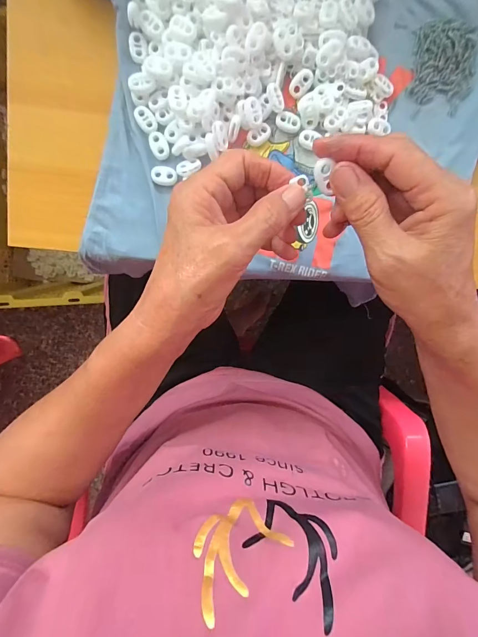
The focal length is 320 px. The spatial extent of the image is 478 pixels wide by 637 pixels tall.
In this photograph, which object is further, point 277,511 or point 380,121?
point 380,121

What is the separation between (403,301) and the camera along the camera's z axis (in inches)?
7.77

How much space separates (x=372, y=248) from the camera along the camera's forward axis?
0.19m

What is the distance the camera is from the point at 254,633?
0.479 ft

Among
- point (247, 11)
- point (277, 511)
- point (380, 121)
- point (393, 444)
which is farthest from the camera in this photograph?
point (393, 444)

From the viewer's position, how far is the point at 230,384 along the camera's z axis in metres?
0.39

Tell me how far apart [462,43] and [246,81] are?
0.20 meters

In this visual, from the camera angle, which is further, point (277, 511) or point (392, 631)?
point (277, 511)

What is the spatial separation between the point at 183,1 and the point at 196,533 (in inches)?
15.04

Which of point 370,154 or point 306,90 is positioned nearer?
point 370,154

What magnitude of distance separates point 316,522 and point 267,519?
0.096 feet

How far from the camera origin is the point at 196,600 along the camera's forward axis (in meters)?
0.15

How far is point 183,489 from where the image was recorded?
20.8 centimetres

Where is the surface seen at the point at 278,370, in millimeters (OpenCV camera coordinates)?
(58, 78, 480)

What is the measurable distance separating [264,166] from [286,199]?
0.03 metres

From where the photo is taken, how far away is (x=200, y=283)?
186mm

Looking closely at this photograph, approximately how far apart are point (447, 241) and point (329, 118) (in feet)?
0.57

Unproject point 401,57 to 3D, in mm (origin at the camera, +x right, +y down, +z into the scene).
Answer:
(145, -234, 290)

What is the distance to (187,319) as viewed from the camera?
20.0cm

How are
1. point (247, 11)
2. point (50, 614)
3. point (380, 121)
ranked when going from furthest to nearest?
point (380, 121)
point (247, 11)
point (50, 614)

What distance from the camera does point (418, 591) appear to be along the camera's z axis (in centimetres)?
16.5

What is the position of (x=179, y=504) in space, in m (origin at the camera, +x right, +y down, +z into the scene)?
(-0.036, 0.113, 0.197)

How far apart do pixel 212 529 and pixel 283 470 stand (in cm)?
8.8
